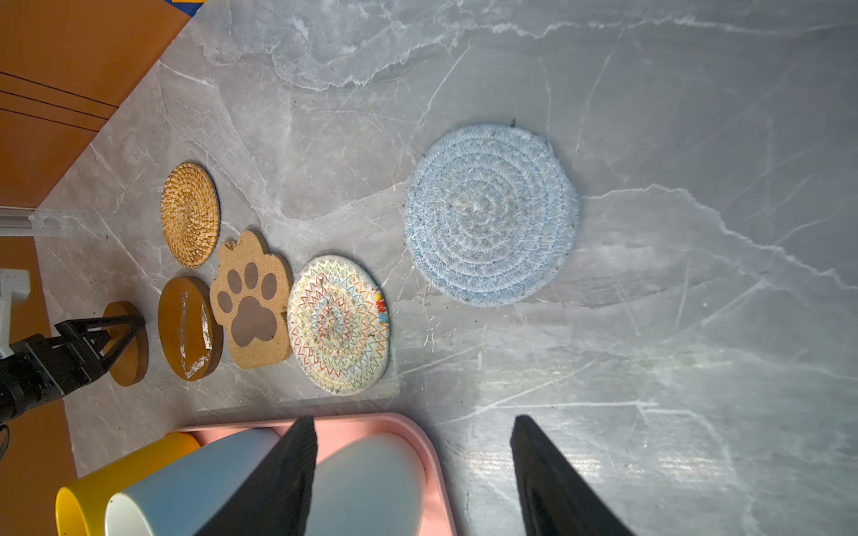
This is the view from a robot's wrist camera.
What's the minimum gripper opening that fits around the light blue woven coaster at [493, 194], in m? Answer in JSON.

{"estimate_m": 0.105}

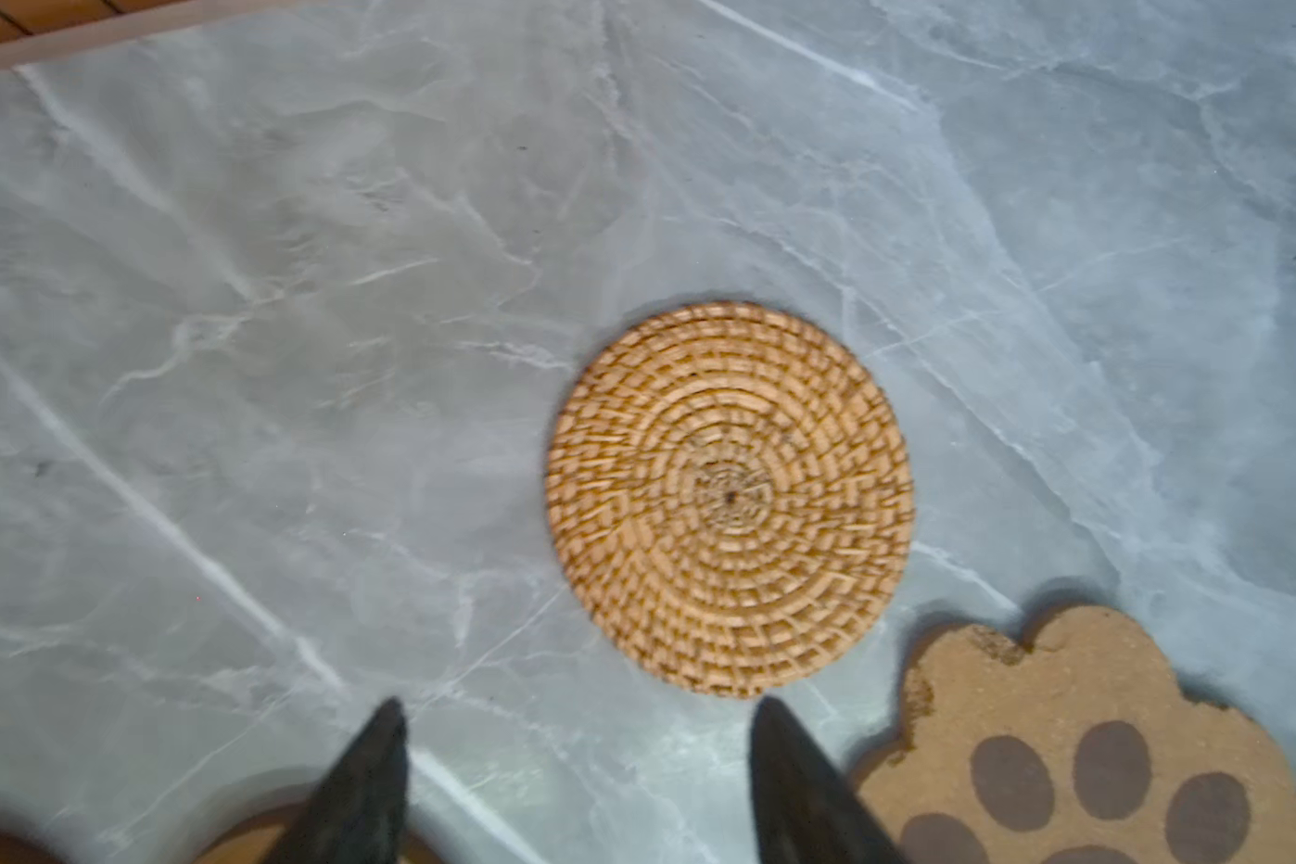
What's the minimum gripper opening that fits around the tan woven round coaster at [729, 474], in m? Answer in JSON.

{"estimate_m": 0.105}

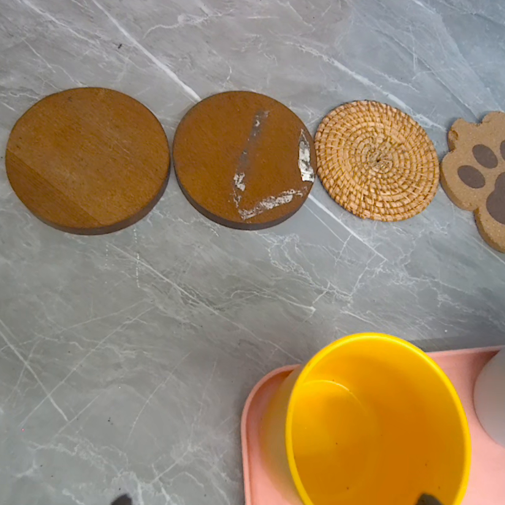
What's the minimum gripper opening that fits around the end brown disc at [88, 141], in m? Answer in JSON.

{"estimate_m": 0.108}

